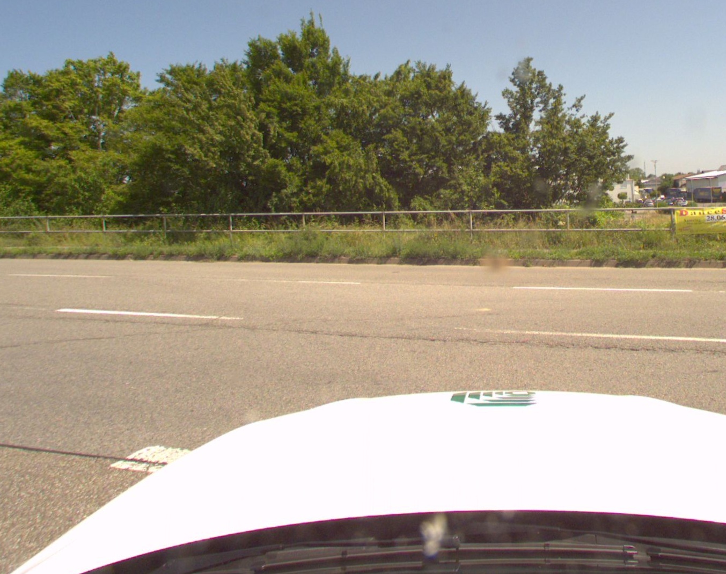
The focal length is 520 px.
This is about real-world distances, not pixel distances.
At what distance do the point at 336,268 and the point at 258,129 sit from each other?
8.67m

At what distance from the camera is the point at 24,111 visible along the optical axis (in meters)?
29.3

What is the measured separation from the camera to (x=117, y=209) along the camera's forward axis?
974 inches

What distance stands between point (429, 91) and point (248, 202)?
31.5ft

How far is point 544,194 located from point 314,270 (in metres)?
8.63

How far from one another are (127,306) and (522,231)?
417 inches

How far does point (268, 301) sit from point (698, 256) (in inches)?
360

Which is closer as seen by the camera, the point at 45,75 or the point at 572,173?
the point at 572,173

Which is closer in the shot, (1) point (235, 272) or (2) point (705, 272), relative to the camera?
(2) point (705, 272)

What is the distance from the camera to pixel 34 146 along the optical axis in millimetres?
28205

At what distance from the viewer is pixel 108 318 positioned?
821 centimetres

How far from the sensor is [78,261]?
18526mm

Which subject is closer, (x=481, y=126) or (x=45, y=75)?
(x=481, y=126)

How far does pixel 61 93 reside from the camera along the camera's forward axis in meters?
28.3

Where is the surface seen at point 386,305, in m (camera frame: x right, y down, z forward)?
(0.41, 0.27, 7.86)

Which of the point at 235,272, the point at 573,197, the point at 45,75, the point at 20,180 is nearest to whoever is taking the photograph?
the point at 235,272

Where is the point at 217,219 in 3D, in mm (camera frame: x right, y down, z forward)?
(-5301, -2671, 21745)

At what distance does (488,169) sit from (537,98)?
321 centimetres

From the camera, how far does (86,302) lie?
9.77 metres

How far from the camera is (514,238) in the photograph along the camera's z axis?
15369mm

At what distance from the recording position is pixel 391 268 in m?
12.7

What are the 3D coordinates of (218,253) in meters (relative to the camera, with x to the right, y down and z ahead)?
(-3.97, -1.05, 16.63)

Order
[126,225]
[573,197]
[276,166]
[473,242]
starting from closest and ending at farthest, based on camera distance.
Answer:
[473,242]
[573,197]
[276,166]
[126,225]
